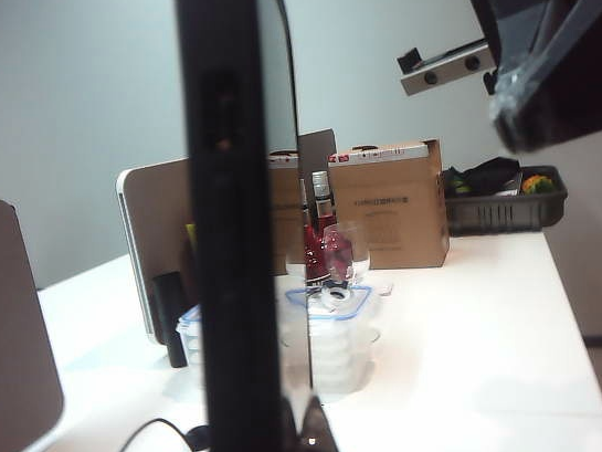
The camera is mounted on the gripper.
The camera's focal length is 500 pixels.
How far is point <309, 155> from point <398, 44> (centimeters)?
about 73.2 centimeters

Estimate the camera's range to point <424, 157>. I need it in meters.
about 1.143 meters

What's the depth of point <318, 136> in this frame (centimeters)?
about 177.2 centimeters

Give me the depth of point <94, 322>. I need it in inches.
about 47.1 inches

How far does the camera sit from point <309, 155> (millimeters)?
about 1659 millimeters

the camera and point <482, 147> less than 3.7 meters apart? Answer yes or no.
yes

